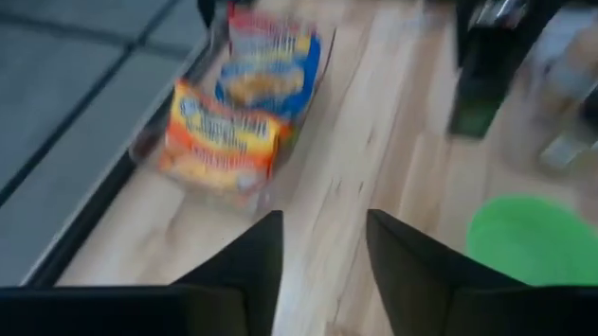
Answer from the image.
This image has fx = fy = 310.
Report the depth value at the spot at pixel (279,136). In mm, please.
around 323 mm
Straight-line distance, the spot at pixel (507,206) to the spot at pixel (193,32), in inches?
around 81.4 in
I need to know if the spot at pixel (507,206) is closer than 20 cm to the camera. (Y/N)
N
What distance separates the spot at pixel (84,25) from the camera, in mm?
around 2149 mm
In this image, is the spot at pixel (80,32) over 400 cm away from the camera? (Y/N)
N
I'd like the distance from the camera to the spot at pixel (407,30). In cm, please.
around 51.2 cm
